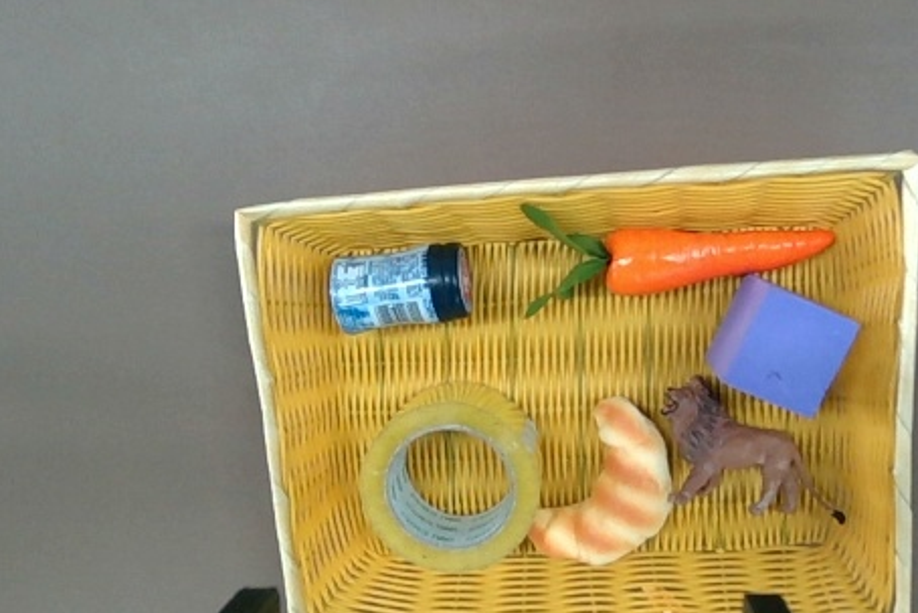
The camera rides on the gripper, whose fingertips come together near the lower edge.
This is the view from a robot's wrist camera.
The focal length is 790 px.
**Question:** Side offset from my fingertips to the basket at pixel (334, 385)?
[a] right 14.4 centimeters
[b] left 14.4 centimeters
**Answer:** [b] left 14.4 centimeters

**Question:** how much further forward from fingertips to the croissant at pixel (603, 527)
[a] 32.7 centimeters
[b] 17.2 centimeters
**Answer:** [a] 32.7 centimeters

**Question:** Work out how far the gripper fingertips are from the tape at pixel (433, 537).
[a] 5.6 centimeters
[b] 34.5 centimeters
[c] 10.2 centimeters
[d] 18.8 centimeters
**Answer:** [b] 34.5 centimeters

**Question:** Check: the croissant at pixel (603, 527) lies to the left of the end effector?
[a] Yes
[b] No
**Answer:** [b] No

